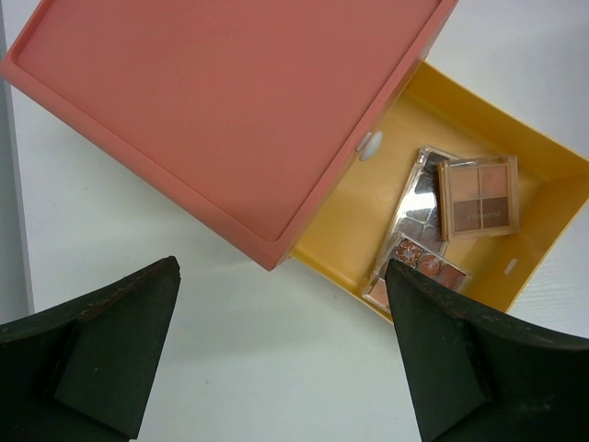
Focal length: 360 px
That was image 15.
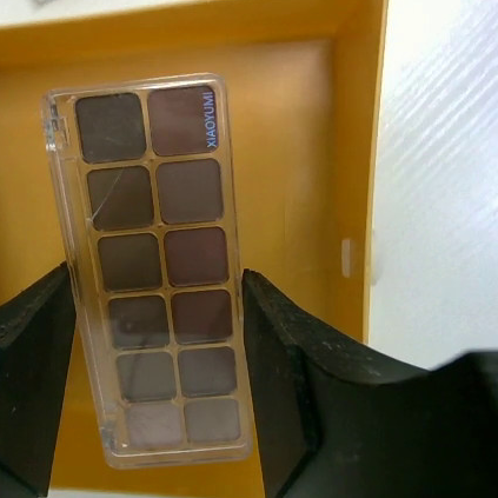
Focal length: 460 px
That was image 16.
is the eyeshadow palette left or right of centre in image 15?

right

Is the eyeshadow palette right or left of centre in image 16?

left

